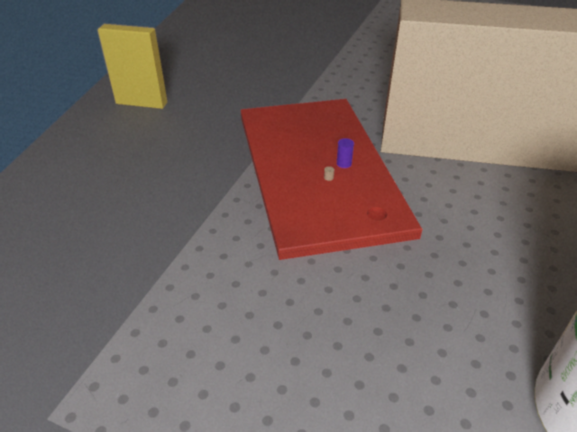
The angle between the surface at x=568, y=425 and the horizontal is 90°.
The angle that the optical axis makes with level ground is 42°.
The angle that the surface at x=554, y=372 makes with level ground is 90°.
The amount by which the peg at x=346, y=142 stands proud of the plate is 17 mm.
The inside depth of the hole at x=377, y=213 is 5 mm.
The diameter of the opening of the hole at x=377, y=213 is 12 mm.
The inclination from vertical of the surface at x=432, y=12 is 90°.
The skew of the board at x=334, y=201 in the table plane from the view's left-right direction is 78°.
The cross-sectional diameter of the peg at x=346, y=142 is 10 mm.
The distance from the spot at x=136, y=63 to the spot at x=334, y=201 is 196 mm.
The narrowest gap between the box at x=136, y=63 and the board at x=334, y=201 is 66 mm.
